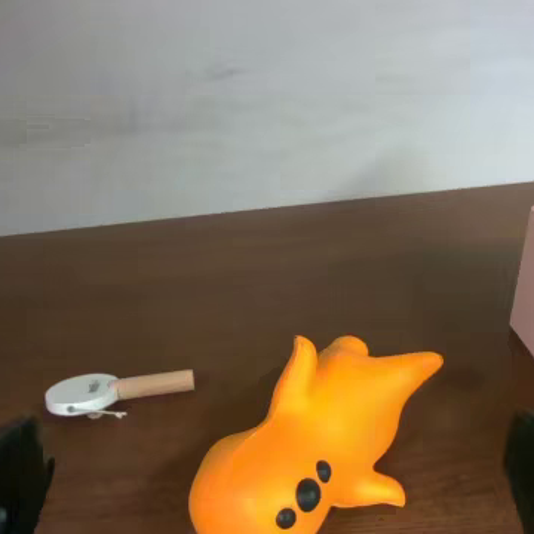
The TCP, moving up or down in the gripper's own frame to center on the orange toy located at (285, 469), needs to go 10.2 cm down.
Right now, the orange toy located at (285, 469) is 13.1 cm from the gripper tips.
